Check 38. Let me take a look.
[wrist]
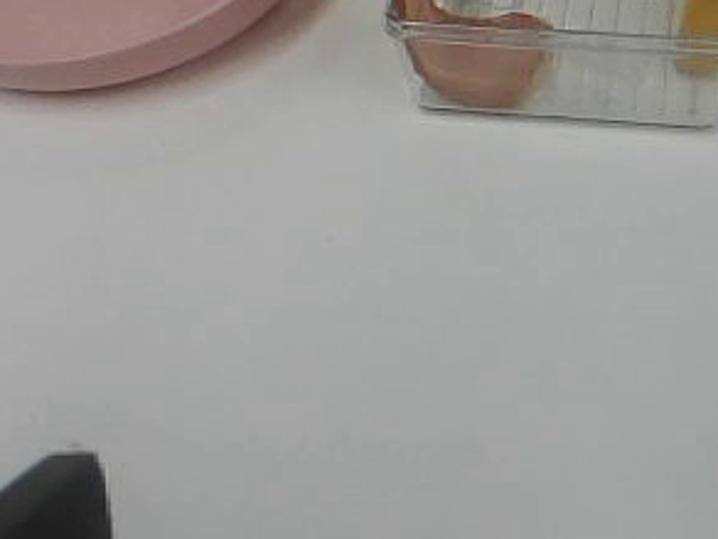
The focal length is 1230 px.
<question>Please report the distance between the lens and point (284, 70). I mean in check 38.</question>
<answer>20.0 inches</answer>
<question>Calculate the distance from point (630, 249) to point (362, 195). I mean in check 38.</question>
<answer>4.0 inches</answer>
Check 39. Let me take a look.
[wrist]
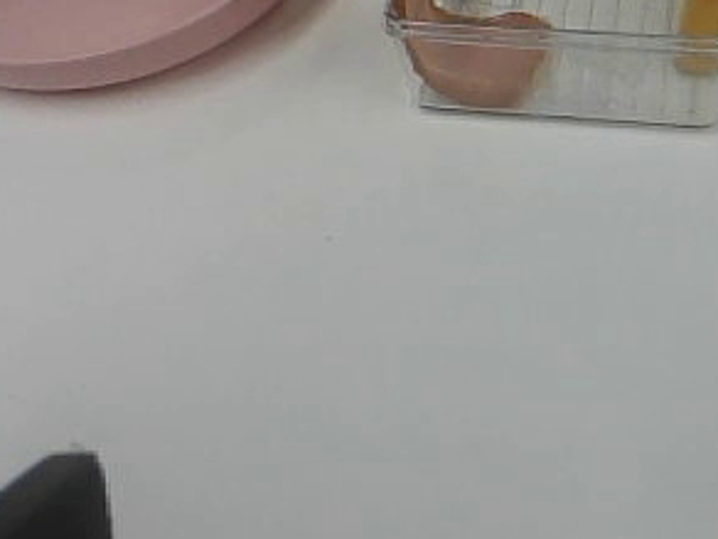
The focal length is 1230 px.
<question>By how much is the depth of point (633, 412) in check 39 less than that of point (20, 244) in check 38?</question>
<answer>3.1 inches</answer>
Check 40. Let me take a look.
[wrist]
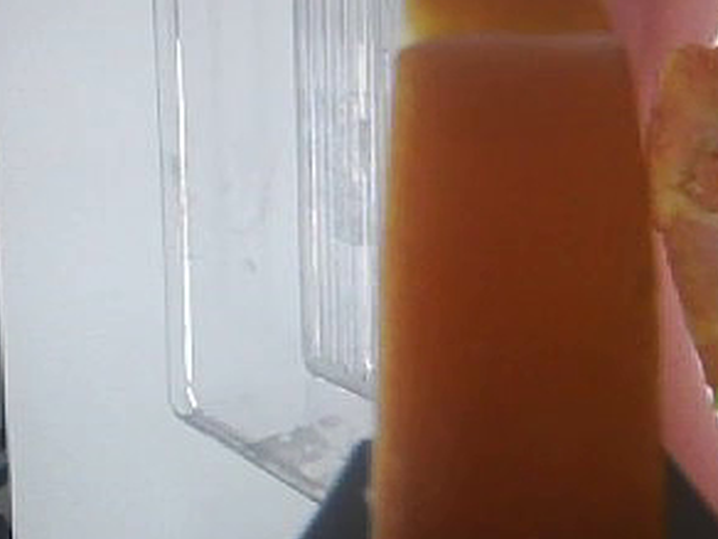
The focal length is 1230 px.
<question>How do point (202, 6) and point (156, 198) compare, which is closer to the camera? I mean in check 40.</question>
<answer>Point (202, 6)</answer>
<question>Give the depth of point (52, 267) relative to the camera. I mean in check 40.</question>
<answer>26.3 inches</answer>
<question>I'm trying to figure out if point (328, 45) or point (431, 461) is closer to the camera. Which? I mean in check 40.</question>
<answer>Point (431, 461)</answer>
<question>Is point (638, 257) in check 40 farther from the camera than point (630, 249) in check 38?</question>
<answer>No</answer>
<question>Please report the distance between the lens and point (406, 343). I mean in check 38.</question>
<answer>16.6 inches</answer>
